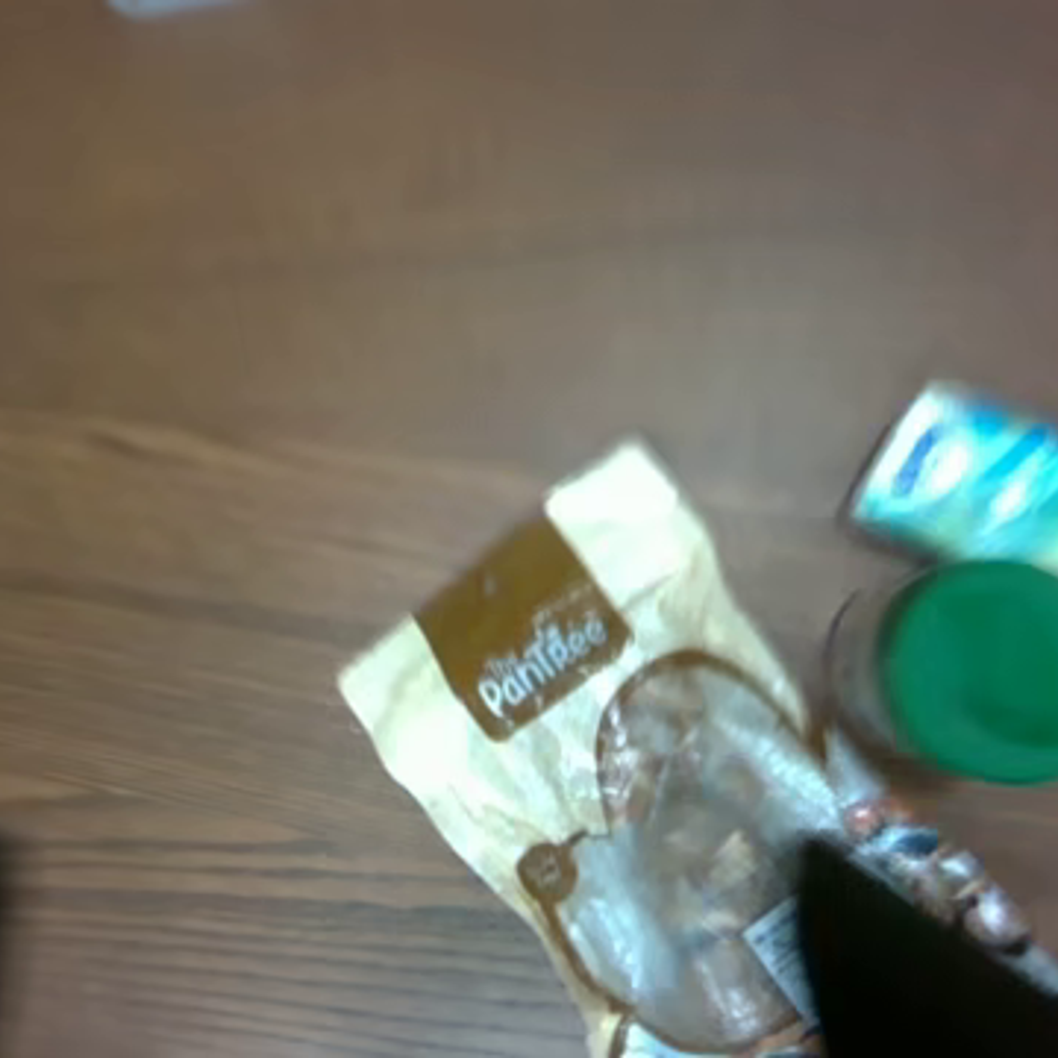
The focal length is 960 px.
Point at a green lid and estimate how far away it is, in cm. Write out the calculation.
Location: (1003, 671)
Edges: (1006, 562), (1006, 780)
Apparent size = 780 − 562 = 218 px
Real size ≈ 6.2 cm
Depth = focal length × real size / apparent size = 960 × 6.2 / 218 = 27.3 cm
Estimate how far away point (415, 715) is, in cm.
38.6
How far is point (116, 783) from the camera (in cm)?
41.9
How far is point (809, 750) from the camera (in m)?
0.35
